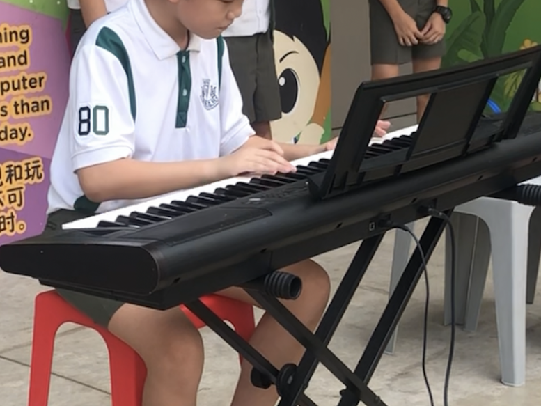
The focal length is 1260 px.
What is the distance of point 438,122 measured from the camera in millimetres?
2213

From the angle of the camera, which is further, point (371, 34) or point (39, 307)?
point (371, 34)

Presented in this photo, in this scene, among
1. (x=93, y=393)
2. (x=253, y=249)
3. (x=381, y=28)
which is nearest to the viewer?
(x=253, y=249)

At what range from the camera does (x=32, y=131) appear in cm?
463

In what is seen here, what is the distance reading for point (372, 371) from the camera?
247cm

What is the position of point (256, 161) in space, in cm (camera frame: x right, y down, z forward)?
(-3, -8, 231)

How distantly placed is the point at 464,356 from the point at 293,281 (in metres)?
1.72

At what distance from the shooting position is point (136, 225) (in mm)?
2025

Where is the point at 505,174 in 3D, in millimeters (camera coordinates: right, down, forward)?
(482, -58, 2575)

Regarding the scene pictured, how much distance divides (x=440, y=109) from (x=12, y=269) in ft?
2.55

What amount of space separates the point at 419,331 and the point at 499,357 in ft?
1.22

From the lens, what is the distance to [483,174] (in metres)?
2.44

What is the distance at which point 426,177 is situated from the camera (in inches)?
89.7

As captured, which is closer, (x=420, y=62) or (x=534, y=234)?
(x=534, y=234)

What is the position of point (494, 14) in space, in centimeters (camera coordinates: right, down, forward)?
(118, -99, 660)

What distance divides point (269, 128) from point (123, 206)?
251 centimetres

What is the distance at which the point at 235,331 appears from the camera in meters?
2.64

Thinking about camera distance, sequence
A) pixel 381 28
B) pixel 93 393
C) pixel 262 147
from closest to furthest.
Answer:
1. pixel 262 147
2. pixel 93 393
3. pixel 381 28

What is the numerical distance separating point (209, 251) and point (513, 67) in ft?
2.43

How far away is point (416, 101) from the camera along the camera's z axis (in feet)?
22.0

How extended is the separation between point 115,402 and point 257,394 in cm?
32

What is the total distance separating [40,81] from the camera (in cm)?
463

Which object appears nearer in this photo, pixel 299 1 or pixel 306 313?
pixel 306 313
